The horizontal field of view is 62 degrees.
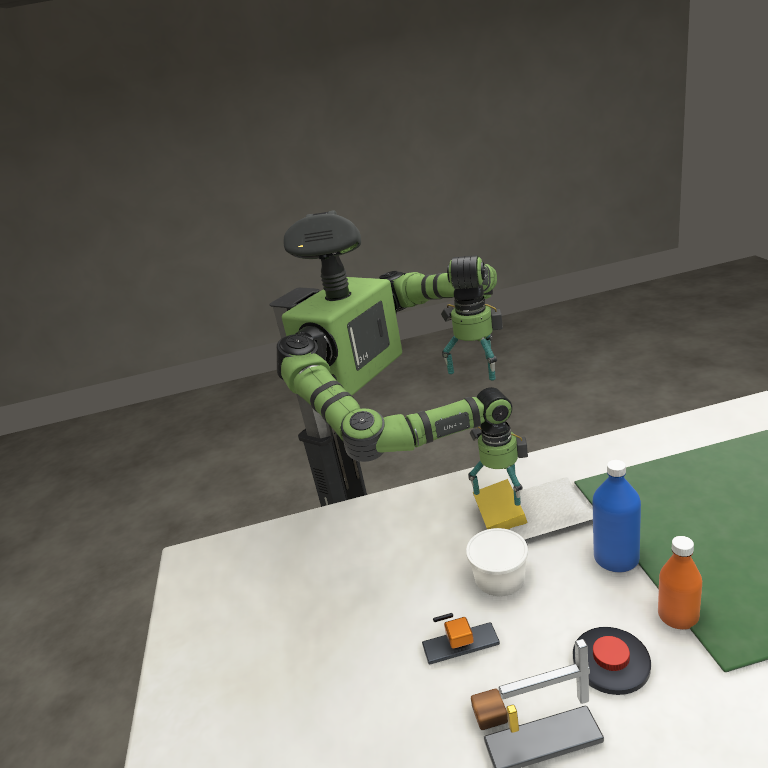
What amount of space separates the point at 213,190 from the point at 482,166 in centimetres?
190.5

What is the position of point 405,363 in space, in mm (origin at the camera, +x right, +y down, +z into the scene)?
(141, -135, 4190)

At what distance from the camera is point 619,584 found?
4.164ft

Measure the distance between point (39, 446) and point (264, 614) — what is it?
330.7 centimetres

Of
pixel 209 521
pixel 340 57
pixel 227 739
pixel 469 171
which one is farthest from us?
pixel 469 171

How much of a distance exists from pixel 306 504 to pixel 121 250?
8.085ft

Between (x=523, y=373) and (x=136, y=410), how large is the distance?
8.325 ft

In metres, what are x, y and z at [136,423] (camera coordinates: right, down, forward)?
(-1.588, 0.253, 4.094)

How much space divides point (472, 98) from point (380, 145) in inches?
27.86

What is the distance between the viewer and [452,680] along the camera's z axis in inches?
45.10

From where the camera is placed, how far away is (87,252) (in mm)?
4349

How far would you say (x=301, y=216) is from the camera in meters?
4.516

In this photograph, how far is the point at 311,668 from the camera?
1219 mm

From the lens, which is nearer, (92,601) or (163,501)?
(92,601)

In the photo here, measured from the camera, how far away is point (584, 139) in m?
4.660

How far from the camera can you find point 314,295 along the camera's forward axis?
1676 mm

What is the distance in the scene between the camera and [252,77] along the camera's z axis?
407.9 centimetres

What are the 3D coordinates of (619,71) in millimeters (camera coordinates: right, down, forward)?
(1660, -2202, 4497)

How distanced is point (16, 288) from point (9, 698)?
294.4cm

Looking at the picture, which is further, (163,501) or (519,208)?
(519,208)

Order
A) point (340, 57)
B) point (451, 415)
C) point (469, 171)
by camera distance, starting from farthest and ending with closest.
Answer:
point (469, 171) > point (340, 57) > point (451, 415)

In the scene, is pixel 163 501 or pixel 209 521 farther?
pixel 163 501

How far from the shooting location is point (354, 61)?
4150mm
